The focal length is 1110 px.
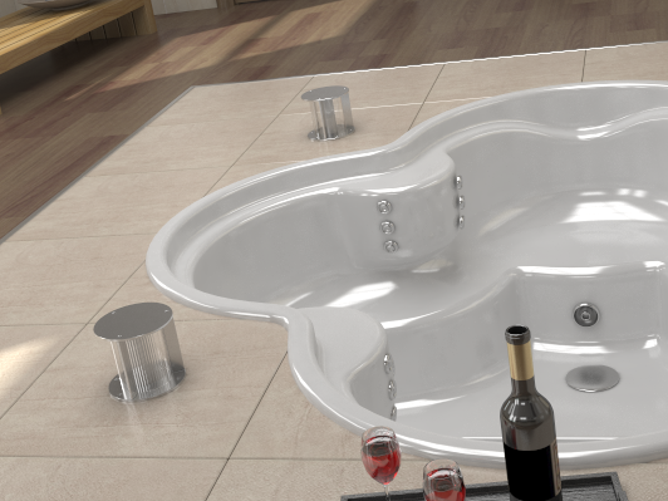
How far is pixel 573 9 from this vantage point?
4538 millimetres

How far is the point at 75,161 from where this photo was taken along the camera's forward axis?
3.62m

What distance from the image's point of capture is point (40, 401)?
2.13m

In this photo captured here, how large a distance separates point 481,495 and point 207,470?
458mm

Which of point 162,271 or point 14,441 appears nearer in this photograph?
point 14,441

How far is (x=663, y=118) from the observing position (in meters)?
3.30

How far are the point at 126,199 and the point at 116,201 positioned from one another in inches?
1.2

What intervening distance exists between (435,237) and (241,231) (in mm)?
544

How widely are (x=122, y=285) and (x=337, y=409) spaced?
2.89 feet

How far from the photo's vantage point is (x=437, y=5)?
199 inches

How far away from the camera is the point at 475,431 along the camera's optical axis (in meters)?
2.97

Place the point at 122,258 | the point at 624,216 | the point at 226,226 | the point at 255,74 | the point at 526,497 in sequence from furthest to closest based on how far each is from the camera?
the point at 255,74, the point at 624,216, the point at 226,226, the point at 122,258, the point at 526,497

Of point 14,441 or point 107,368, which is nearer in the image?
point 14,441

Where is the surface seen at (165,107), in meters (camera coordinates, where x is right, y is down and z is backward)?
(-0.63, -0.53, -4.09)

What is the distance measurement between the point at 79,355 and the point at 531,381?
3.74ft

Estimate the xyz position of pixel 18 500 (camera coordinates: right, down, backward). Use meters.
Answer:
(-0.52, 0.41, -1.82)

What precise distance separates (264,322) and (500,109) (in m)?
1.46

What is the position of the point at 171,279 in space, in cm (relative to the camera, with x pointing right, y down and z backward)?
(-37, 7, -253)

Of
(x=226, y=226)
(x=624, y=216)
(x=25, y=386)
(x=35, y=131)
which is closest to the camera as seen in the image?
(x=25, y=386)

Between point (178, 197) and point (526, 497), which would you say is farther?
point (178, 197)

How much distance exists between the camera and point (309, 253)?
10.4 ft

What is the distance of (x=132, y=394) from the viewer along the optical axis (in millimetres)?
2065

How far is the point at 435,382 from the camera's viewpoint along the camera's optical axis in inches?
123
